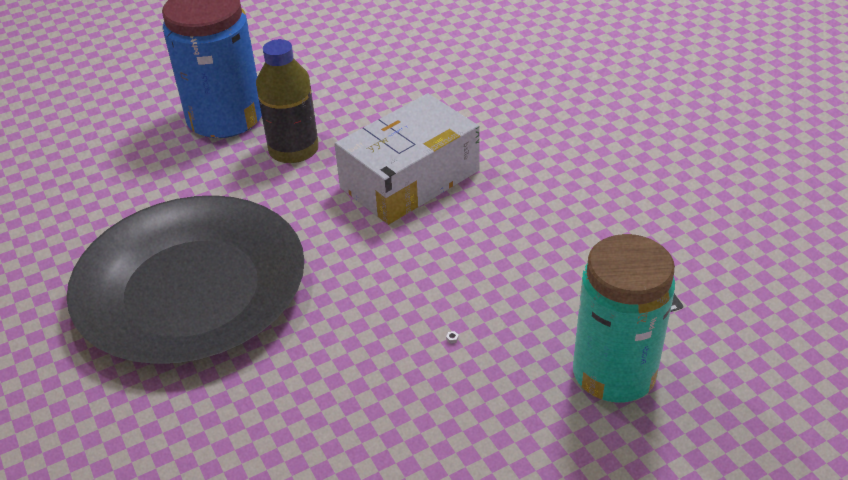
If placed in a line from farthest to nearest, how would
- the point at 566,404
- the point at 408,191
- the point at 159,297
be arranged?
the point at 408,191 > the point at 159,297 > the point at 566,404

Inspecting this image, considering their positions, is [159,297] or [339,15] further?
[339,15]

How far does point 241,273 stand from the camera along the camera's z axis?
933 mm

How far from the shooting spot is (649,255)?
0.746 m

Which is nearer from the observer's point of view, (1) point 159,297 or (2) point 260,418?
(2) point 260,418

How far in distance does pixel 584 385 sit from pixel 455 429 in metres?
0.114

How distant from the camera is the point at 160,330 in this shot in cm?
88.3

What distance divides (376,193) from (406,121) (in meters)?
0.090

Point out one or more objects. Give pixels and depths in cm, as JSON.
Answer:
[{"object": "bottle", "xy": [286, 105], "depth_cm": 100.7}, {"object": "box", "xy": [408, 157], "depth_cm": 96.3}]

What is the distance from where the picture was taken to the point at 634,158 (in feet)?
3.425

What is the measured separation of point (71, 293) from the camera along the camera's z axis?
35.26 inches

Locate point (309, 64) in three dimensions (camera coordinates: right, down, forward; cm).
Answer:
(-14.1, -21.6, 120.0)

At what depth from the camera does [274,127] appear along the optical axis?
1.029 metres

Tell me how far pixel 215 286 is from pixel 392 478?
27.3 centimetres

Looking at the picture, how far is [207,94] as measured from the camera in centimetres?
104.9

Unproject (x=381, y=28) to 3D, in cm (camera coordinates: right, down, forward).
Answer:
(-5.5, -27.2, 125.5)

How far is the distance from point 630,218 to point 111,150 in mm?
572

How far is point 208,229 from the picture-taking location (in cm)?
97.4
